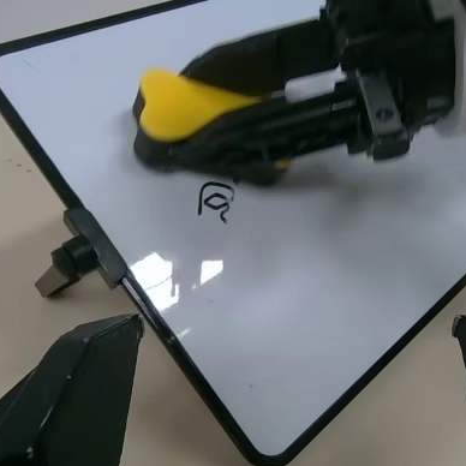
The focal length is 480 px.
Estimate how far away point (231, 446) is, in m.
0.202
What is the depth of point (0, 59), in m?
0.186
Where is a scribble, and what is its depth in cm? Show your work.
Position in the image: (217, 201)
Opposite edges: (199, 195), (229, 204)
Size in the image = sqrt((229 - 199)**2 + (204 - 195)**2) = 31 px
Physical size ~ 1.4 cm
Depth = focal length * physical size / size in the image = 480 * 1.4 / 31 = 21.7 cm
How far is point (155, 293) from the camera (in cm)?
18.8
